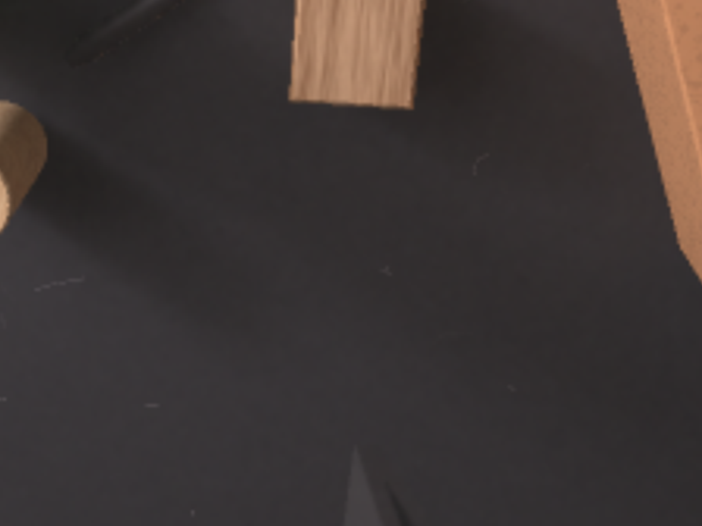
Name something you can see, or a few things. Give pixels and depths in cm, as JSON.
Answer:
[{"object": "cube", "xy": [358, 32], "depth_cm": 28.6}]

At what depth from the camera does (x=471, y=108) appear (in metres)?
0.327

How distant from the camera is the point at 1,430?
37.6 cm

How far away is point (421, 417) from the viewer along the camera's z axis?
1.221 ft

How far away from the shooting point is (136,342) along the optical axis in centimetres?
36.0
